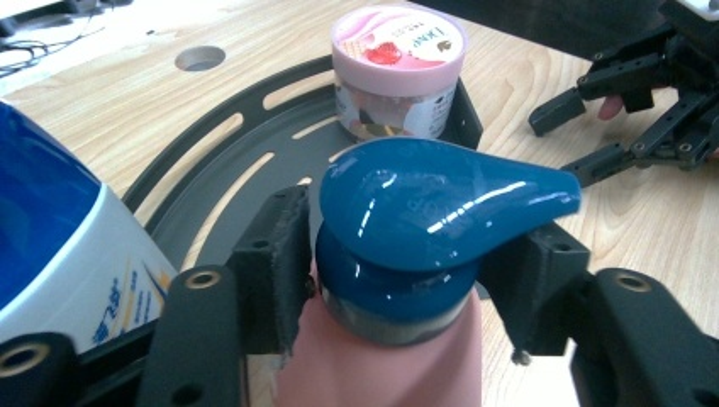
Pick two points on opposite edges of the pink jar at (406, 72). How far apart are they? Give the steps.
Physical size ≈ 8.4 cm
Edge pixels: (336, 72), (458, 72)
Apparent size = 458 − 336 = 122 px
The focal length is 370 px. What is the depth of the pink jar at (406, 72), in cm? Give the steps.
Distance from the camera = focal length × physical size / apparent size = 370 × 8.4 / 122 = 25.5 cm
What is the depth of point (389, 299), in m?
0.079
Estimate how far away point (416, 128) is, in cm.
27.1
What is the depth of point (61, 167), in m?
0.071
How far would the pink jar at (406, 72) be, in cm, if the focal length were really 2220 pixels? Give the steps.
Distance from the camera = focal length × physical size / apparent size = 2220 × 8.4 / 122 = 152.9 cm
